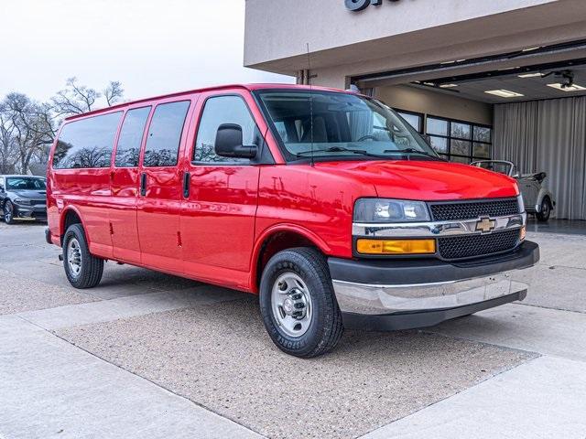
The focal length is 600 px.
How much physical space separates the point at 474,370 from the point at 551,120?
2115cm

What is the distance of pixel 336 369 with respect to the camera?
4.20 meters

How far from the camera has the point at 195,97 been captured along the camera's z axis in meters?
5.51

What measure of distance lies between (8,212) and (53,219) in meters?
13.0

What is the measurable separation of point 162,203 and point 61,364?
5.91 ft

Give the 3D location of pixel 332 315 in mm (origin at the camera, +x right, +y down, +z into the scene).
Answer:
(277, 671, 4137)

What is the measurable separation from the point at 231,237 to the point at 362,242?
134 centimetres

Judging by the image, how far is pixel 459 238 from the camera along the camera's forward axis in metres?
4.14

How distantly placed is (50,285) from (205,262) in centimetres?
332

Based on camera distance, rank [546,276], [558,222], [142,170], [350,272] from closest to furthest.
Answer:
[350,272], [142,170], [546,276], [558,222]

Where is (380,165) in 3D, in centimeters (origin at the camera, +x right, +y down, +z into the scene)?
(64, -39, 436)

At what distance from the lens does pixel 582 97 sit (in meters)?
21.8

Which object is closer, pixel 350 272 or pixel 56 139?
pixel 350 272

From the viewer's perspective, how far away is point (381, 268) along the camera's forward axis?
12.6 feet

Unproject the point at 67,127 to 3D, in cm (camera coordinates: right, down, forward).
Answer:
(-297, -121, 784)

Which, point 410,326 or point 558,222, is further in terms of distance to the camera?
point 558,222

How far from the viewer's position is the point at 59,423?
3281mm

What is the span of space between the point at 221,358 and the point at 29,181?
1843 centimetres

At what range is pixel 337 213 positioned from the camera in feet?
13.2

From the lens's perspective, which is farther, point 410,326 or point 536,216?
point 536,216

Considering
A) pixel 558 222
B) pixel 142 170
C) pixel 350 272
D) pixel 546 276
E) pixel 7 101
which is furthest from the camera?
pixel 7 101

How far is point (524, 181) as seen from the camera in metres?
17.8

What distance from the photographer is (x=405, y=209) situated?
3.93 meters
